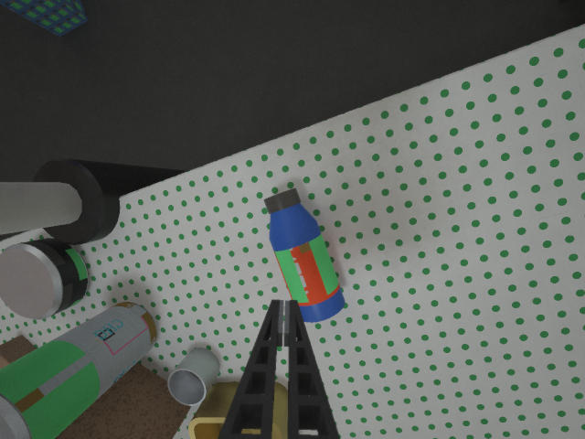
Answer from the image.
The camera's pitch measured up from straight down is 12 degrees.
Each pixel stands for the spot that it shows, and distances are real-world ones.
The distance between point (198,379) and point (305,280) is 19.6 cm.
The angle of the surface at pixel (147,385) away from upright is 0 degrees.
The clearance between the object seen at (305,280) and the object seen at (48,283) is 22.6 cm.
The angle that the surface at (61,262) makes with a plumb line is 0 degrees.
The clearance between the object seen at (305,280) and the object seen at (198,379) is 12.0 cm.
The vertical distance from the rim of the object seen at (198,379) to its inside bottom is 2.9 cm.
